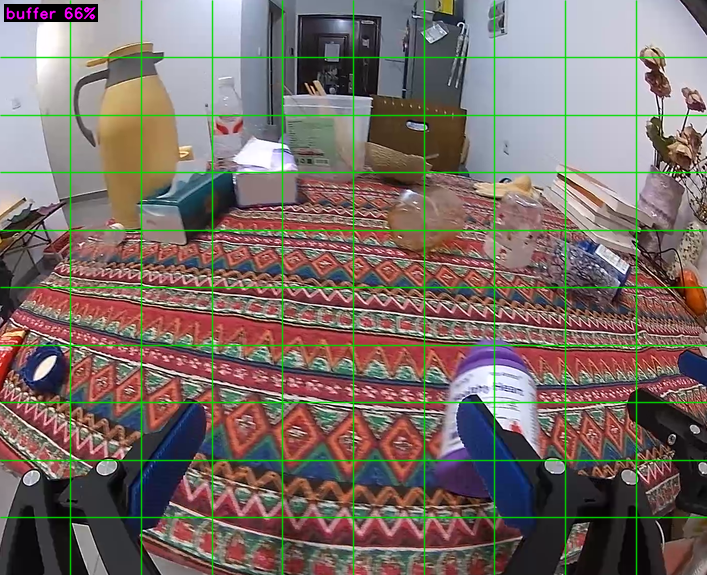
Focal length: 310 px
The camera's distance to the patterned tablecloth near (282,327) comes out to 10.6 in.
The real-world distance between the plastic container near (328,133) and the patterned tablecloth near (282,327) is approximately 16.8 in.
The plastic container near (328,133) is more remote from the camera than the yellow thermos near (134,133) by 8.2 in.
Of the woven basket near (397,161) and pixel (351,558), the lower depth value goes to pixel (351,558).
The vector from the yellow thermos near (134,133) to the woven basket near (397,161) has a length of 17.9 in.
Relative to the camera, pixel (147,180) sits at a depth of 15.2 in.
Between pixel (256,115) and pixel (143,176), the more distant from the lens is pixel (256,115).
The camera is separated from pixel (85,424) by 6.3 in.
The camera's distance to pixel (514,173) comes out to 66.5 in.
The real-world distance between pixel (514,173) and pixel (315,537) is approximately 80.9 in.
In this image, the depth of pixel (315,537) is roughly 5.4 in.
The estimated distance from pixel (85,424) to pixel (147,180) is 14.5 in.
